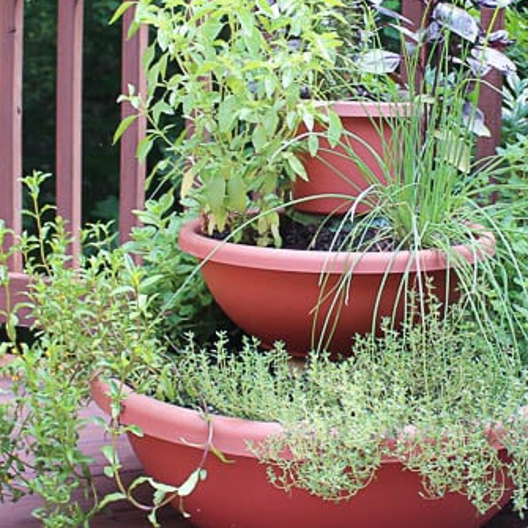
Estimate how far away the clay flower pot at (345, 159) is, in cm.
173.3
